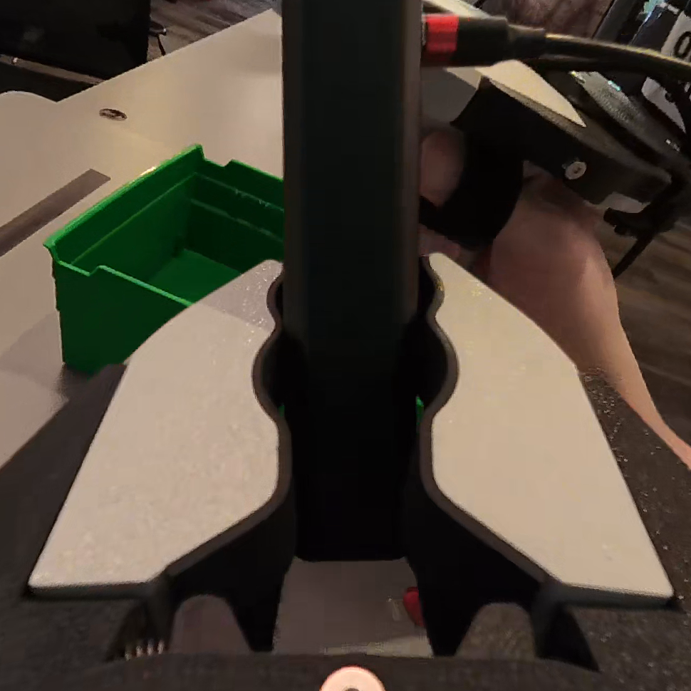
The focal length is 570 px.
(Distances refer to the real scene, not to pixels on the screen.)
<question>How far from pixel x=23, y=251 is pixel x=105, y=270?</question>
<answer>193 mm</answer>
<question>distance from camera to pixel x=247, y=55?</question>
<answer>1198 mm</answer>
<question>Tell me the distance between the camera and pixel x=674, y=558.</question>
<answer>67 mm</answer>
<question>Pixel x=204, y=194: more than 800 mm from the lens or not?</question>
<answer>No</answer>
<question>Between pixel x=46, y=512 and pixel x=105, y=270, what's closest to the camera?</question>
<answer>Pixel x=46, y=512</answer>
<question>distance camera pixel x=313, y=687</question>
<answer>53 mm</answer>
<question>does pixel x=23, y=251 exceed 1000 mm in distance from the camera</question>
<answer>No</answer>
